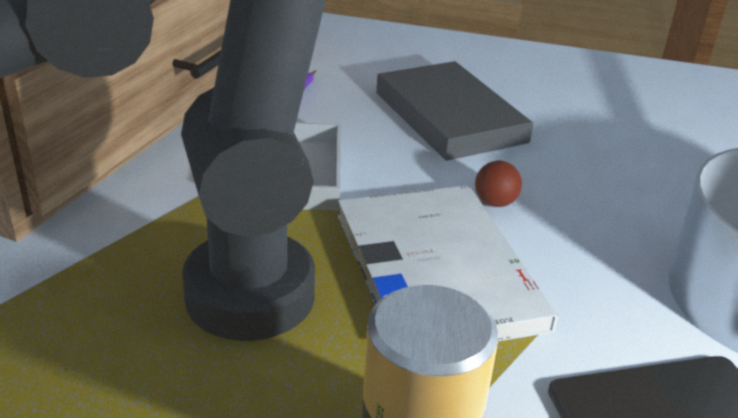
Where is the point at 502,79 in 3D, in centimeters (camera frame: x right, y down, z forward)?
(15.9, -15.4, 99.6)

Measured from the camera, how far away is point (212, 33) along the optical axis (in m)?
0.855

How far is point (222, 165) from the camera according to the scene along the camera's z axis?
52.5cm

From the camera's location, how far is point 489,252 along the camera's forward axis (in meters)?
0.684

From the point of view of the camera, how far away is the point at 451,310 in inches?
18.99

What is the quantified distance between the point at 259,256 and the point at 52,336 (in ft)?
0.533

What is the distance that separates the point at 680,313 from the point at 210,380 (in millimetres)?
366

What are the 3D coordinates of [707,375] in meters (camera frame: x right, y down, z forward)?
(0.240, 0.118, 0.593)

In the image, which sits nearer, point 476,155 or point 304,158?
point 304,158

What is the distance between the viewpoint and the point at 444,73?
943 mm

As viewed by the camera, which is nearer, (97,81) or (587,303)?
(587,303)

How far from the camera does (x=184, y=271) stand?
2.037 feet

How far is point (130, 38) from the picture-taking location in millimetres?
530

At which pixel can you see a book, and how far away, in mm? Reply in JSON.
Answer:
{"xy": [445, 254], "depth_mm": 679}

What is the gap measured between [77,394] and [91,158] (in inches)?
9.70

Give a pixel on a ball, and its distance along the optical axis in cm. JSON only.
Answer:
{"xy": [498, 184], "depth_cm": 74.3}

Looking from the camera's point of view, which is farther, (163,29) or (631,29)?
(631,29)

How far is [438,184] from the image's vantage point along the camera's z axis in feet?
2.620

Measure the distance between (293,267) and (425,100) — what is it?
32.5 cm
